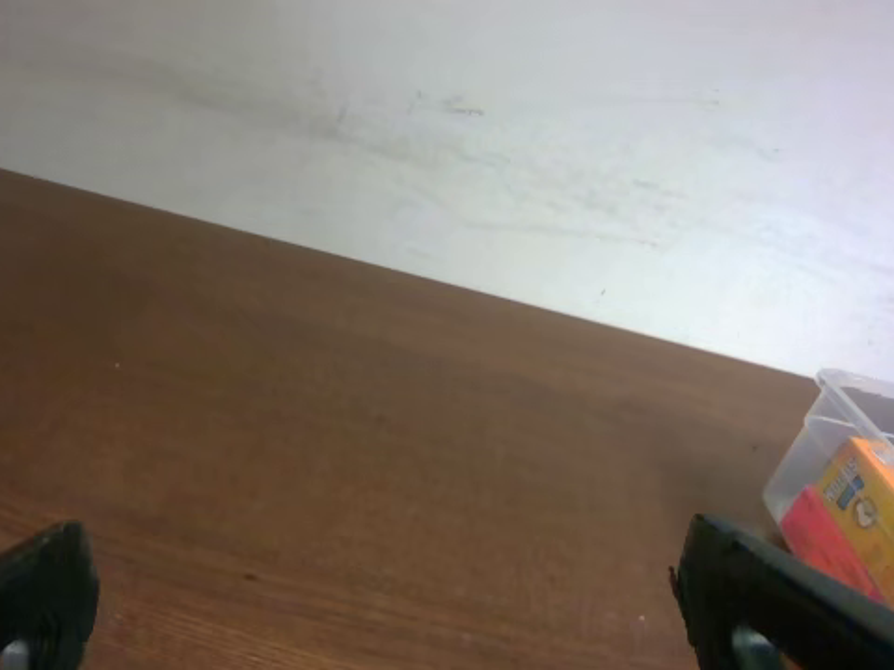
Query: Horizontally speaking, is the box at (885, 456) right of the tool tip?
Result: Yes.
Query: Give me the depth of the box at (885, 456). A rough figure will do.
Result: Around 33 centimetres.
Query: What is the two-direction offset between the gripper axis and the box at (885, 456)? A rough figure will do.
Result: 27 centimetres right / 13 centimetres down.
